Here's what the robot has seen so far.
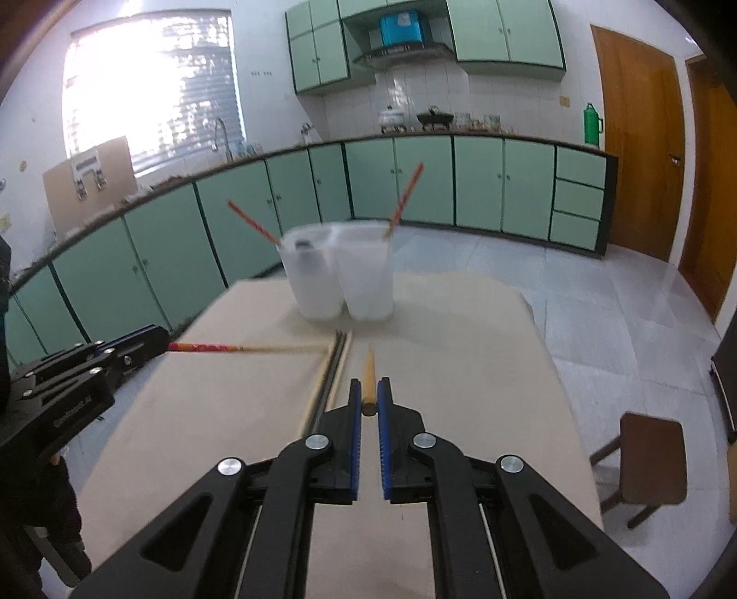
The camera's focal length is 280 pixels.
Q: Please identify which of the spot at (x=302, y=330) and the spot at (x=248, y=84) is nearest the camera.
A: From the camera's viewpoint, the closer of the spot at (x=302, y=330) and the spot at (x=248, y=84) is the spot at (x=302, y=330).
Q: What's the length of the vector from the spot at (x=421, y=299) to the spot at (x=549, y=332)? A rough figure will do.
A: Going straight from the spot at (x=421, y=299) to the spot at (x=549, y=332) covers 917 mm.
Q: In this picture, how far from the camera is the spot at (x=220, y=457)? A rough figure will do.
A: The spot at (x=220, y=457) sits 229 mm from the camera.
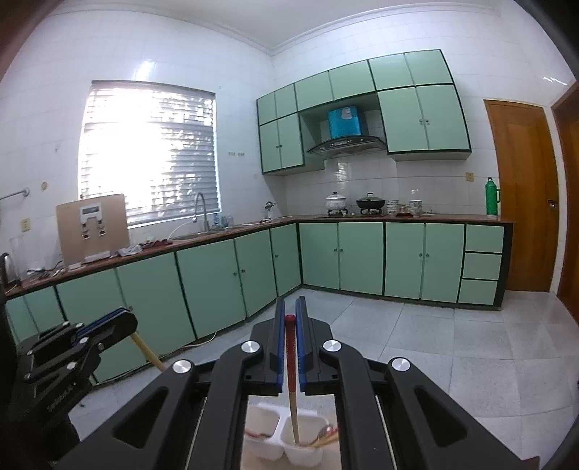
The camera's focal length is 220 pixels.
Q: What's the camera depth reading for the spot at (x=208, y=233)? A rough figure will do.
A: Seen from the camera, the spot at (x=208, y=233) lies at a depth of 1755 mm.
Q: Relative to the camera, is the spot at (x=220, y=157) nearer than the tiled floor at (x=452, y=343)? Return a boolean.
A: false
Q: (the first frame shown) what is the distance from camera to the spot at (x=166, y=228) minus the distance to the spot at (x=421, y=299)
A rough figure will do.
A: Depth-wise, the spot at (x=166, y=228) exceeds the spot at (x=421, y=299) by 669 mm.
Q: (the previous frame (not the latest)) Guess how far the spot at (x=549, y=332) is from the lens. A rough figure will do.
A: Looking through the camera, the spot at (x=549, y=332) is about 1023 mm away.
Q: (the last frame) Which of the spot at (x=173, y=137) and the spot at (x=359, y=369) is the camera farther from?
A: Out of the spot at (x=173, y=137) and the spot at (x=359, y=369), the one further from the camera is the spot at (x=173, y=137).
